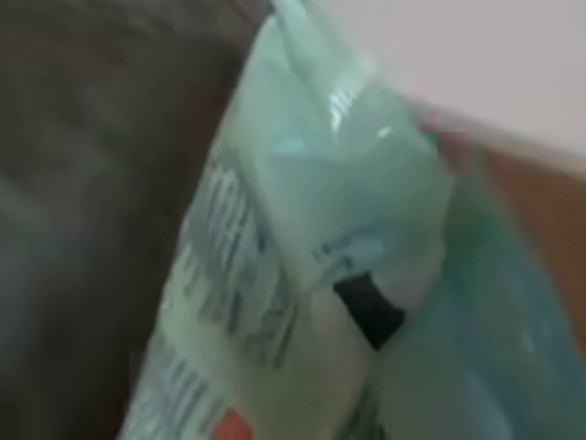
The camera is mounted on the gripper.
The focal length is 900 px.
- real distance pixel (535,23) to pixel (119,174) (centimeters): 38
- distance from camera to pixel (532,75) (centimeters): 63
- proximity winner pixel (119,174) vs pixel (141,6): pixel (119,174)
- estimated depth of pixel (529,141) (centimeters): 68
